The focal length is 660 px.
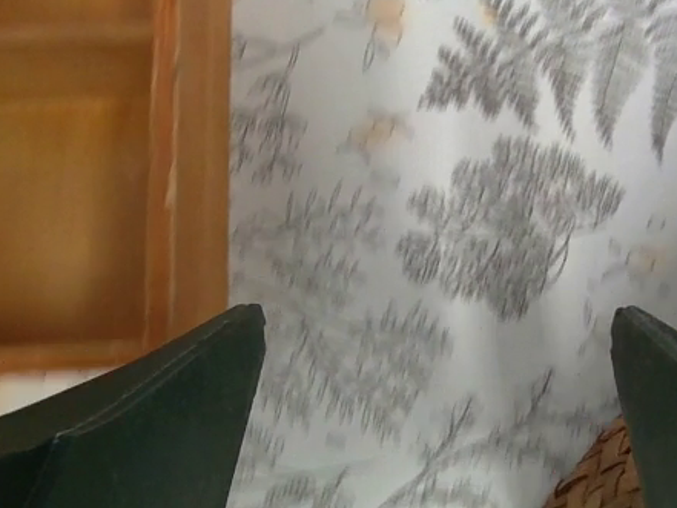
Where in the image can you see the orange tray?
[201, 89]

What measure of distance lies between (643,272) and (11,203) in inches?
7.76

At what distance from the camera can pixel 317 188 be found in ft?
0.709

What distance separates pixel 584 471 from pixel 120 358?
131 mm

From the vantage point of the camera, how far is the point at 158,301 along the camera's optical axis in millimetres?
165

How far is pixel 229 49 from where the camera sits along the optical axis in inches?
8.78

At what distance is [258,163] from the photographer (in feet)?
0.718

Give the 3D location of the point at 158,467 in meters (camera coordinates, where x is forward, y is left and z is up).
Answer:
(0.102, 0.026, -0.031)

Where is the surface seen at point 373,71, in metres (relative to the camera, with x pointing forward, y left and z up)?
(0.219, -0.012, 0.061)

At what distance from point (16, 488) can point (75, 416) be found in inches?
0.79

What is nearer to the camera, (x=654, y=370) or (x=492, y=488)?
(x=654, y=370)

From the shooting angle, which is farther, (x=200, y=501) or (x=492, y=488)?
(x=492, y=488)

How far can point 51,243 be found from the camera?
215 mm

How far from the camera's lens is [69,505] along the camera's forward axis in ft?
0.262

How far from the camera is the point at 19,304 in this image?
8.39 inches

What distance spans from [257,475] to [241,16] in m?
0.148

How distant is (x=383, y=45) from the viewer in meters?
0.220

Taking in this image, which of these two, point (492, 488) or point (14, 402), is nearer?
point (492, 488)
